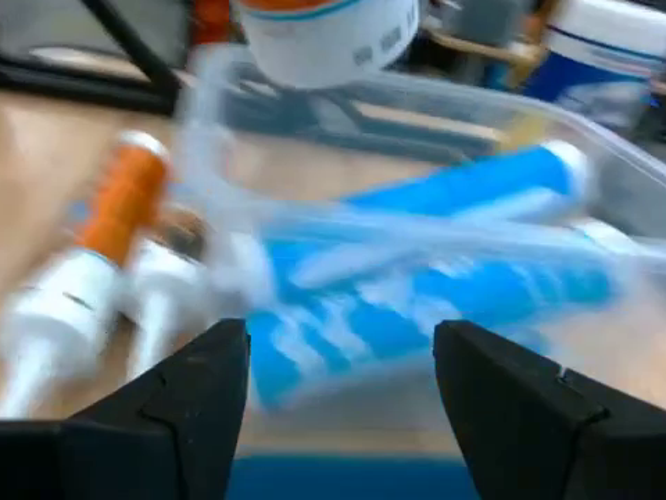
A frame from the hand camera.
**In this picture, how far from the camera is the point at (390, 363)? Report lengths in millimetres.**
The camera sees the point at (390, 363) at a depth of 210 mm.

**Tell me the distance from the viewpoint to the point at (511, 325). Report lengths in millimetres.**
The estimated depth of the point at (511, 325) from the camera is 216 mm.

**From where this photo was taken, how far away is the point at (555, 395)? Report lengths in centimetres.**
The point at (555, 395) sits 6.7 cm from the camera.

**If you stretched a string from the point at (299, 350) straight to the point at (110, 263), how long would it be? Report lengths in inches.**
The 3D distance between the point at (299, 350) and the point at (110, 263) comes to 4.8 in.

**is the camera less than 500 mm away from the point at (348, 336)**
yes

